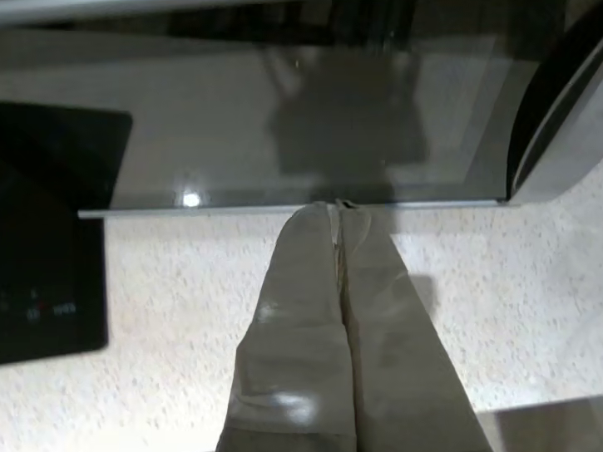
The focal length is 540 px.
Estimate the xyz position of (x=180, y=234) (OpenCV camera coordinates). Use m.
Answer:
(-0.112, 0.009, 0.483)

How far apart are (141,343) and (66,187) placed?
0.15 meters

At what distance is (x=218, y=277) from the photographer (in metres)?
0.47

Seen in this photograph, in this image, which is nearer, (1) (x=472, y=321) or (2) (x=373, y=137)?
(2) (x=373, y=137)

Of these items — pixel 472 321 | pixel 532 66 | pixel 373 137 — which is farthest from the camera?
pixel 472 321

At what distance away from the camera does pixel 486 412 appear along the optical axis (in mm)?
400

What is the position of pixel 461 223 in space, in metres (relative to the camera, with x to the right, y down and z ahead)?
(0.132, -0.002, 0.449)

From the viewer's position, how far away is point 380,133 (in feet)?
1.04

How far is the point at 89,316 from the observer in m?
0.47

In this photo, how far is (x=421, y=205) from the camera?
44.0cm

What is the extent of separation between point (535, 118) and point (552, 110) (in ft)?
0.04

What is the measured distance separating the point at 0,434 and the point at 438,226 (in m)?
0.42

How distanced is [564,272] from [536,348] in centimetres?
6.5

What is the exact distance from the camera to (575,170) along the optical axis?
33.9 cm

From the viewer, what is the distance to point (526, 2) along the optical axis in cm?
20.8

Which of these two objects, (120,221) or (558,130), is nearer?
(558,130)

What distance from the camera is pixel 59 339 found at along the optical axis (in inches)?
18.35

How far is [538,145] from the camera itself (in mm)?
315

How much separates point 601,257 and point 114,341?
0.41m

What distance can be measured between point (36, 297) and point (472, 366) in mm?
389

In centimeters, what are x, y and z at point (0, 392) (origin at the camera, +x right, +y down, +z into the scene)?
(-27.4, 15.1, 46.2)

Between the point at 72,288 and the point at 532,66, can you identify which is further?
the point at 72,288

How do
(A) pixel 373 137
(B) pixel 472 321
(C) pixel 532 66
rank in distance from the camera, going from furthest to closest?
1. (B) pixel 472 321
2. (A) pixel 373 137
3. (C) pixel 532 66
